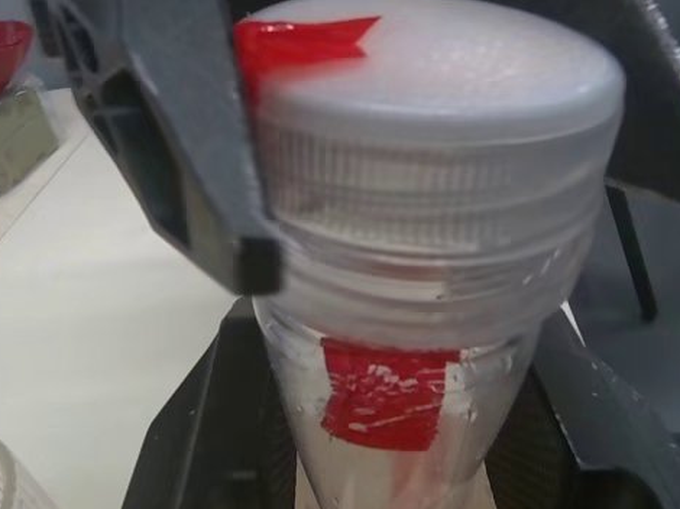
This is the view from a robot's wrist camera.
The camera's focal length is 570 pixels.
The distance between the lens and point (353, 462) is 62 mm.
The Euclidean distance from point (353, 462) to point (222, 386) measures 16 mm.
From the viewpoint of this photo, point (222, 386) is 61 mm away.
The range from the camera to point (288, 428) is 66 mm.
